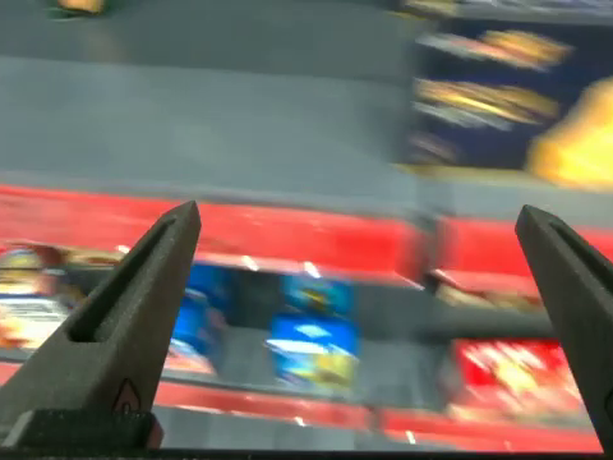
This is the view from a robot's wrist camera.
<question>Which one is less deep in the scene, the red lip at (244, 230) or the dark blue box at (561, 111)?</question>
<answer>The dark blue box.</answer>
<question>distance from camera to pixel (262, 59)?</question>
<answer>Around 0.354 m.</answer>
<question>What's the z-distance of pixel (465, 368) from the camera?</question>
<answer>Around 0.469 m.</answer>
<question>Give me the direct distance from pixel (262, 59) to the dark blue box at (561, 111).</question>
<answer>Around 0.239 m.</answer>
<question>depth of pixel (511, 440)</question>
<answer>Around 0.524 m.</answer>
